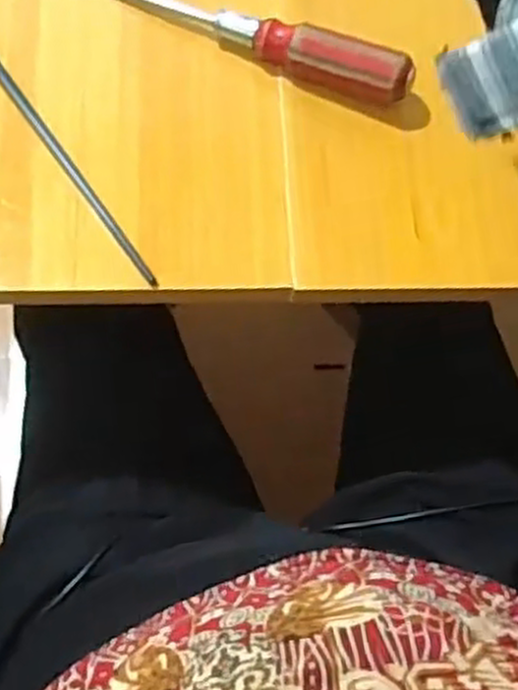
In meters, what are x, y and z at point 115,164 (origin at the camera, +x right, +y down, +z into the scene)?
(-0.074, -0.093, 0.407)

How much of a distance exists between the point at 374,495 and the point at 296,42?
25.5 centimetres

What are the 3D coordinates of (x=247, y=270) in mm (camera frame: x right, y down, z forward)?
(-6, -36, 390)

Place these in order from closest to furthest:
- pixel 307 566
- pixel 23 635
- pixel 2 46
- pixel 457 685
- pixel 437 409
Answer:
pixel 457 685
pixel 307 566
pixel 23 635
pixel 2 46
pixel 437 409

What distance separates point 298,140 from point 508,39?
0.512ft

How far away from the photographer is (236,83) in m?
0.439

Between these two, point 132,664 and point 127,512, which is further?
point 127,512

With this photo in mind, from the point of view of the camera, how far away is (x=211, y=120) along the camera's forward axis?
0.427 meters

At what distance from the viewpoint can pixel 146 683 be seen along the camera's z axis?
0.293 metres

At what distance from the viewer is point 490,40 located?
28.5cm

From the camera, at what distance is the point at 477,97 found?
29.7 cm

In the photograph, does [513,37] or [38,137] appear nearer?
[513,37]

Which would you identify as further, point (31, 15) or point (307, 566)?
point (31, 15)

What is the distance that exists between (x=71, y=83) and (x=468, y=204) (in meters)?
0.221

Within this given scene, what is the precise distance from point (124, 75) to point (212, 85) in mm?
49

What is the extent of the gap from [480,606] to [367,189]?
21.4 centimetres

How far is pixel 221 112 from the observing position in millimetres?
430

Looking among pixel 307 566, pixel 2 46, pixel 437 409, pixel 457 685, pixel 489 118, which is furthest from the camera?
pixel 437 409

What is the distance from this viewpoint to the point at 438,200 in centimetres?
41.4

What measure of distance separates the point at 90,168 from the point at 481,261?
0.202 metres

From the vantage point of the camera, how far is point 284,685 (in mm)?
262

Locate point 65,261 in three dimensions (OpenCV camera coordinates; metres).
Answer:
(-0.096, -0.041, 0.387)

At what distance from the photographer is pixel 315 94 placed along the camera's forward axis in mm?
435
